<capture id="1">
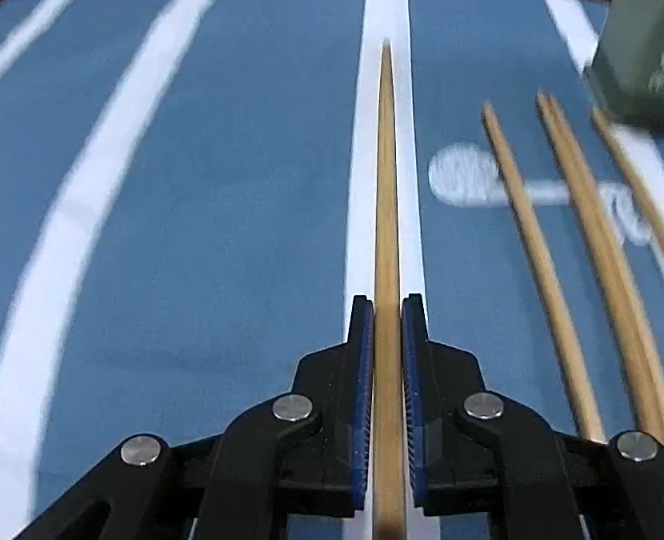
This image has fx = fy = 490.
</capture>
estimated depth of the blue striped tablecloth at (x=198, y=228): 19.1 centimeters
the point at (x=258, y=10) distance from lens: 28.0 centimeters
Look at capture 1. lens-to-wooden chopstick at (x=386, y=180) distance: 19.4 centimeters
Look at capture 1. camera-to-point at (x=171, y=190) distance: 20.1 centimeters
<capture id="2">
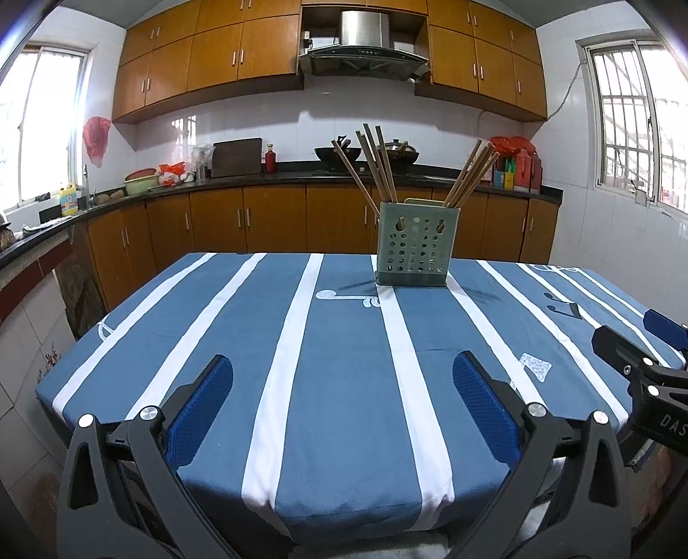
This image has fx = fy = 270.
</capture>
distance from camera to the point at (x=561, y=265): 157.5 centimeters
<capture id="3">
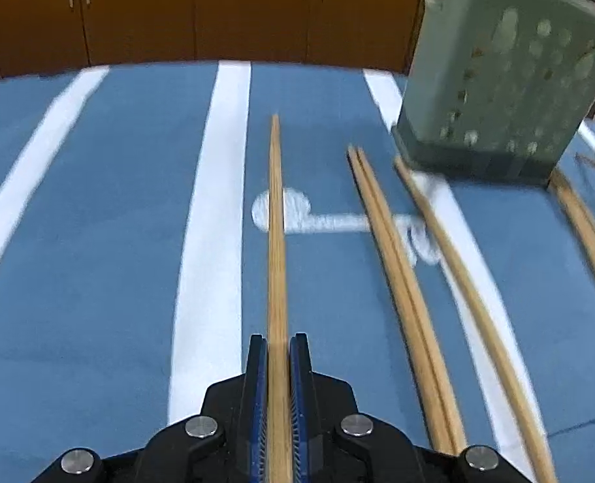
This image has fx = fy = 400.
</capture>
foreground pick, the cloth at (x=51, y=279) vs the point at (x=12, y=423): the point at (x=12, y=423)
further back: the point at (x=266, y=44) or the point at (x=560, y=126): the point at (x=266, y=44)
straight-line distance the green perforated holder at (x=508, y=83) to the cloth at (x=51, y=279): 27.3 centimeters
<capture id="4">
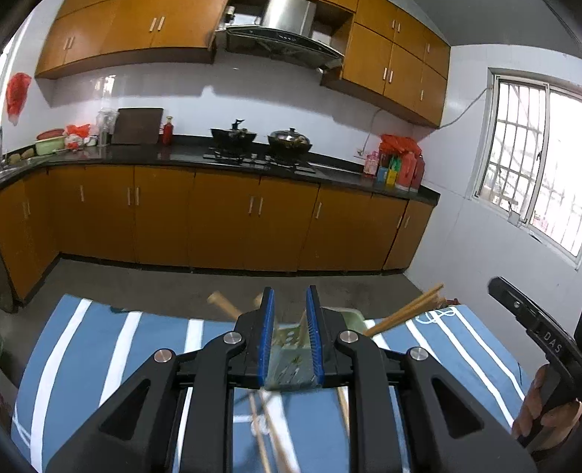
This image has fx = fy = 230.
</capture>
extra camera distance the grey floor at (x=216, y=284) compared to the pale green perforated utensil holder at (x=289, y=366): 117.1 centimeters
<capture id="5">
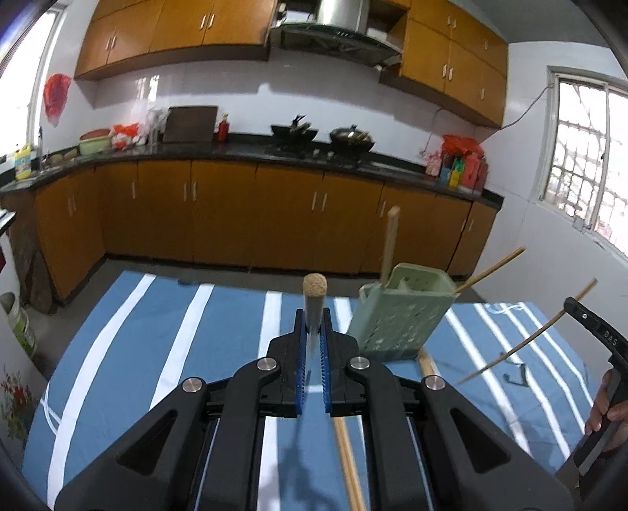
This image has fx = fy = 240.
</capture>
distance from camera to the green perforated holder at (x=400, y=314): 29.9 centimeters
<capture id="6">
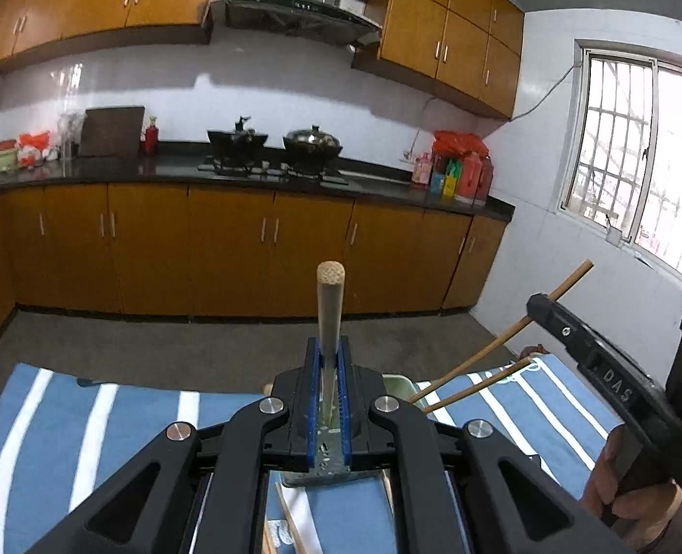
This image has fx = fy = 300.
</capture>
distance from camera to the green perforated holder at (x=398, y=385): 30.9 centimeters
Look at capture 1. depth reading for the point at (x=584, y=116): 22.7 centimeters
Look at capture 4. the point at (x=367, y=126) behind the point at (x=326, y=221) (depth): 32.0 centimeters
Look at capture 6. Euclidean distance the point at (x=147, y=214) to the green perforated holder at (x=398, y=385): 123.1 centimeters
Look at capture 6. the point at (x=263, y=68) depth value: 139.5 centimeters
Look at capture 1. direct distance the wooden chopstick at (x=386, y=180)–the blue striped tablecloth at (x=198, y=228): 7.8 centimeters
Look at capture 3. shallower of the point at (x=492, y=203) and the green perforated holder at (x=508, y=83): the green perforated holder at (x=508, y=83)
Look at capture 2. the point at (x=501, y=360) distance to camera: 26.8 centimeters
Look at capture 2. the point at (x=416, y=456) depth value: 17.0 centimeters
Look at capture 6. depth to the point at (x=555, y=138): 139.3 centimeters
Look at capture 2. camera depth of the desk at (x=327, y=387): 24.2 centimeters
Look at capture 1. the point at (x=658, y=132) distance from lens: 22.0 centimeters
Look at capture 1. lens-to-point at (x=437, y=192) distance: 20.0 centimeters
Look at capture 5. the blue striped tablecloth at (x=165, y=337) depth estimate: 30.4 centimeters
